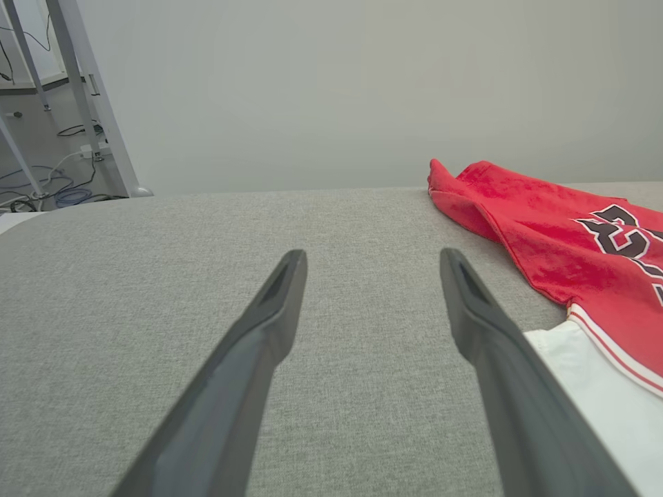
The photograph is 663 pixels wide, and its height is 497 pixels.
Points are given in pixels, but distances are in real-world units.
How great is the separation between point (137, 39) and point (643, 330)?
72.7cm

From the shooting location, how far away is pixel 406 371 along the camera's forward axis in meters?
0.214

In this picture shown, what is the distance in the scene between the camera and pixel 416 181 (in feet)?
2.186

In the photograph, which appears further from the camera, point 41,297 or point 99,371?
point 41,297

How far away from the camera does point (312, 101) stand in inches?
22.86

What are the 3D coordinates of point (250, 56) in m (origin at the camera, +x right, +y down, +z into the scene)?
(-0.131, -0.310, 0.542)

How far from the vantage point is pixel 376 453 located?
17.9 centimetres

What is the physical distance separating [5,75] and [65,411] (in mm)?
2903

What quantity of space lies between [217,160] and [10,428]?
0.532m

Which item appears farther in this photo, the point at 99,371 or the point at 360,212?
the point at 360,212

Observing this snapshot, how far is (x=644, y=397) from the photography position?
19.0cm

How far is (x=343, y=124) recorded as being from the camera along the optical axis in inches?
23.73

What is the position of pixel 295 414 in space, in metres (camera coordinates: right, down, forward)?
(-0.020, 0.095, 0.197)

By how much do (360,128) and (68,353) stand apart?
52.4 cm

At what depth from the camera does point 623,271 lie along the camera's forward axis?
9.66 inches

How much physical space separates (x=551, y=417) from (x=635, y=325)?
0.828 feet

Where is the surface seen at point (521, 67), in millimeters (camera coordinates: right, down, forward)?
(323, -309, 531)

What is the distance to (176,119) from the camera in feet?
1.996

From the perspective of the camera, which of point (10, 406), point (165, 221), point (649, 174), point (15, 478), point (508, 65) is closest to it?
point (15, 478)

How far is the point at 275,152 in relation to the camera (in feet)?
2.100

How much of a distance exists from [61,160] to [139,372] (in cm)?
161.2

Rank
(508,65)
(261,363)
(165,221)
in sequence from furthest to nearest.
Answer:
(508,65), (165,221), (261,363)

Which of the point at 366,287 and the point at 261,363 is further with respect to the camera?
the point at 366,287
